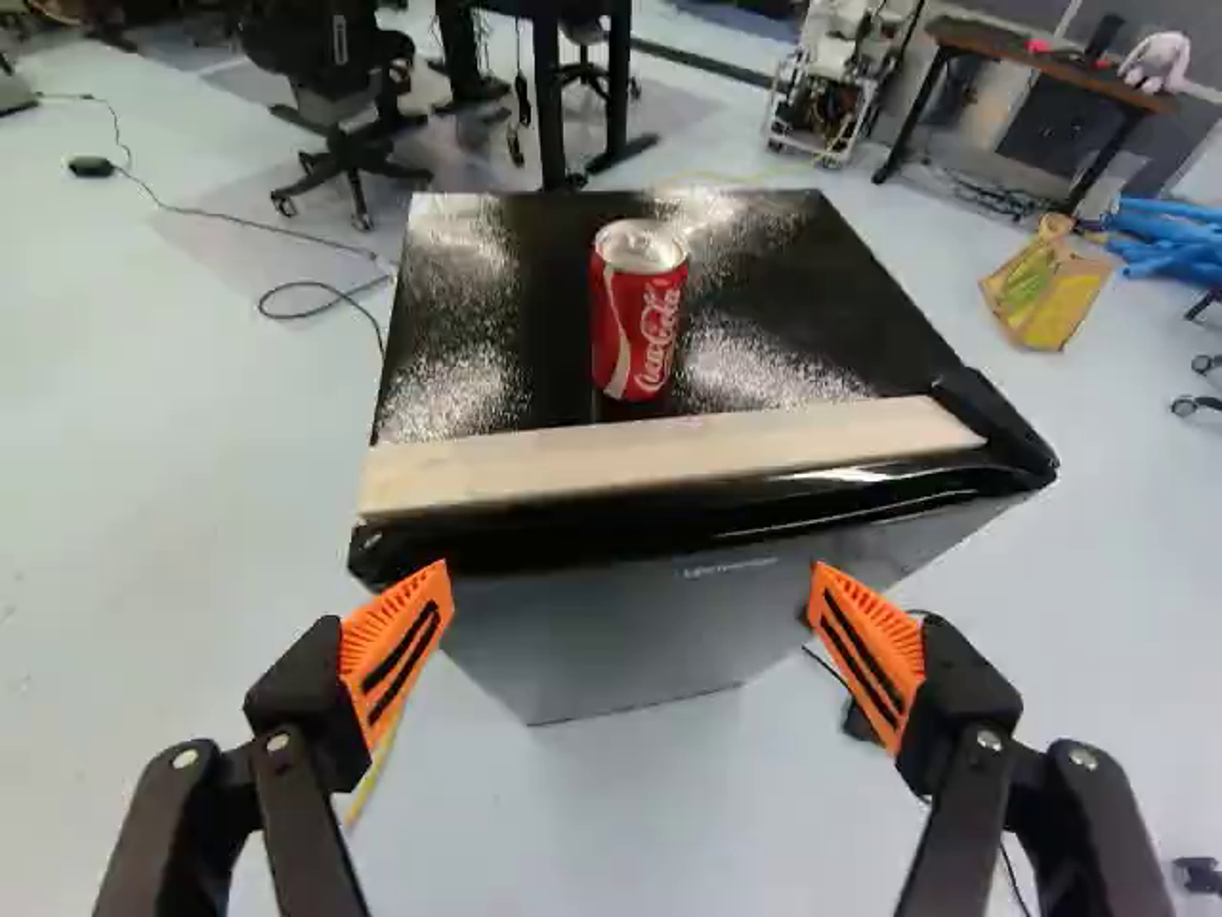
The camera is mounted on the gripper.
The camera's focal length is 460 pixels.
> Width of the red-and-silver cylindrical can located at (634, 316) please. Give it in centimeters. Round it. Format: JSON
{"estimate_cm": 5}
> If I'm looking through this camera, how far away is the red-and-silver cylindrical can located at (634, 316) in centimeters? Round it. Format: JSON
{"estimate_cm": 27}
> How long is the red-and-silver cylindrical can located at (634, 316) please in centimeters? Round it. Format: JSON
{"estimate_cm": 11}
> Tell me the distance from the viewpoint to the small black boxy fridge located at (611, 469). Give it in centimeters. Round it. Format: JSON
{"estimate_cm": 30}
